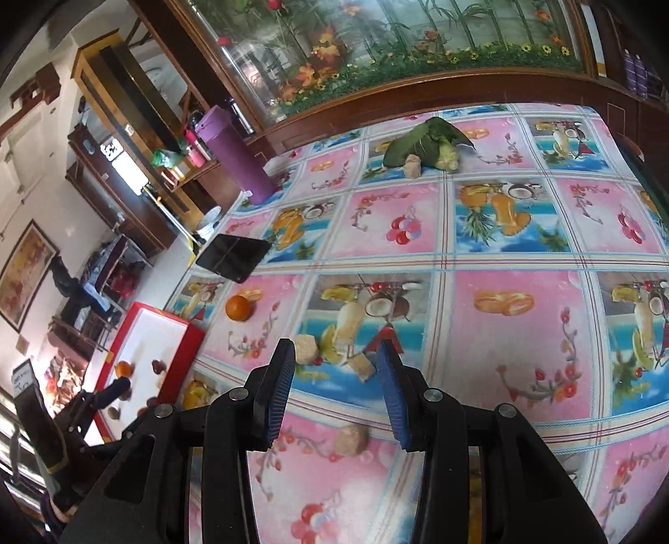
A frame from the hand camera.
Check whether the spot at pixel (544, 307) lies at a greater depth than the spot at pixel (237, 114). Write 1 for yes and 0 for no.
0
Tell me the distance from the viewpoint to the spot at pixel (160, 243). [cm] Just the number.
320.0
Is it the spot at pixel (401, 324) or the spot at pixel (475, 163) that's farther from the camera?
spot at pixel (475, 163)
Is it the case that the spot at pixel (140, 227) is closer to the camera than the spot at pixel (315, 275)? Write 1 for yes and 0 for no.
0
